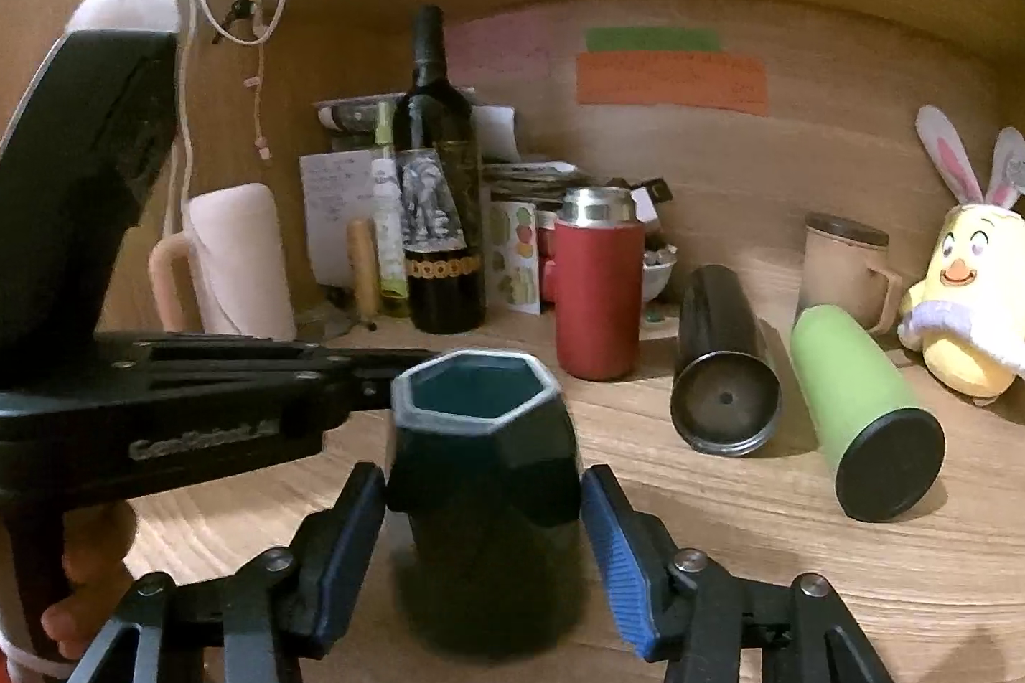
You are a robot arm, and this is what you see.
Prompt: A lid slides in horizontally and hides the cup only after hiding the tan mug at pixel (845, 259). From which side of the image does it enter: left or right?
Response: Right.

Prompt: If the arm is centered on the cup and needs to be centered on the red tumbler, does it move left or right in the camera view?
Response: Right.

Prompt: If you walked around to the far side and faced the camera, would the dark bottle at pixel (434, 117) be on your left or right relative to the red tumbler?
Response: Right.

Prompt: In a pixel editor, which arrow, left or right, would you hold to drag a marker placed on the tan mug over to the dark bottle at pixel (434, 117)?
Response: Left.

